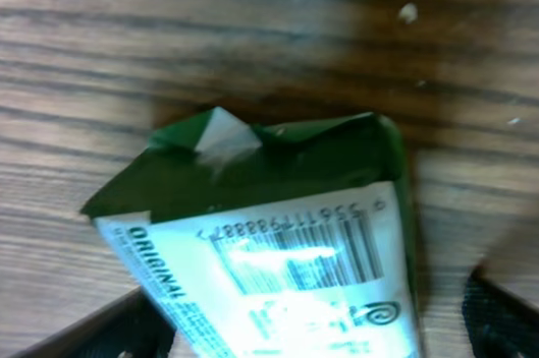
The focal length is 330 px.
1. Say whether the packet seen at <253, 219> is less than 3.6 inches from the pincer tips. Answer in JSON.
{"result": true}
